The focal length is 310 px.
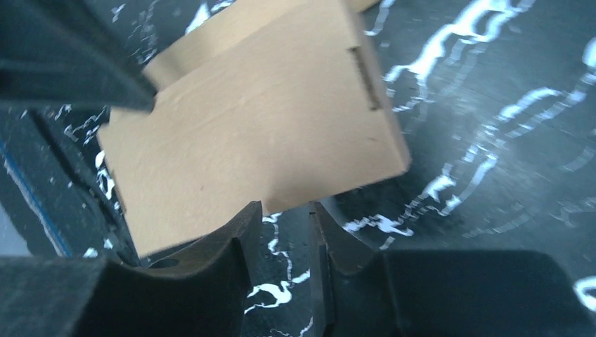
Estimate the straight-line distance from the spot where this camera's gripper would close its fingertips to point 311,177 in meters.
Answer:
0.020

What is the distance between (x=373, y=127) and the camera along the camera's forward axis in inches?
5.33

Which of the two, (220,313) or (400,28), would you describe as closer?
(220,313)

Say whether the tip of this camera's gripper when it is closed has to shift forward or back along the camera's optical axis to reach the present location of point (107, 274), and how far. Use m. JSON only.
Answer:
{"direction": "back", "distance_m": 0.116}

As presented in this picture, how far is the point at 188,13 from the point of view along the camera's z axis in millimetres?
224

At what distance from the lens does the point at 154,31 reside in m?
0.239

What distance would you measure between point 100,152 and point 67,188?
7.3cm

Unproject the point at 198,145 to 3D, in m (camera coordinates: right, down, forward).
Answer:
(-0.056, -0.015, 0.172)

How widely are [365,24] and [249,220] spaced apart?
0.137 m

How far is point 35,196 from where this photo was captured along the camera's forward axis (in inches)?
13.21

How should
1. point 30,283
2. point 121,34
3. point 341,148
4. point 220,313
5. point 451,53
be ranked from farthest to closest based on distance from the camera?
point 121,34, point 451,53, point 341,148, point 220,313, point 30,283

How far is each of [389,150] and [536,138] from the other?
0.282ft

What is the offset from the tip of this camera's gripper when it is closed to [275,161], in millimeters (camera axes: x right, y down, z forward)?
(-4, -23, 6)

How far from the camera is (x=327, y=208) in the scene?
8.11 inches

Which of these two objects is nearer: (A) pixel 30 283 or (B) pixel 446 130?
(A) pixel 30 283

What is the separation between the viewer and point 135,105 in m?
0.178

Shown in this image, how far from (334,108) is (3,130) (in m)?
0.402

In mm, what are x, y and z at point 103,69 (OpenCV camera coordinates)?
(-103, -54, 160)

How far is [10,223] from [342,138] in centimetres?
42.8

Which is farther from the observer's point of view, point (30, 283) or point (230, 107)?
point (230, 107)

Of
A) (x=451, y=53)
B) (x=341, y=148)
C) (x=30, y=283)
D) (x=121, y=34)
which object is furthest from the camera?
(x=121, y=34)

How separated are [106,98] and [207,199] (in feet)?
0.265

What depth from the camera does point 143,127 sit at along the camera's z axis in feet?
0.604

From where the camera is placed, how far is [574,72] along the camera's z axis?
0.482ft

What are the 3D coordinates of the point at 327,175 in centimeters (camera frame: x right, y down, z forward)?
(1.4, 0.2, 14.6)

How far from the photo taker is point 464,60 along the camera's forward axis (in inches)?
6.43

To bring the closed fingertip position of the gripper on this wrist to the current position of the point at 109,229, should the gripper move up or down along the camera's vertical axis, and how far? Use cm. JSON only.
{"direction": "down", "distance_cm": 4.0}
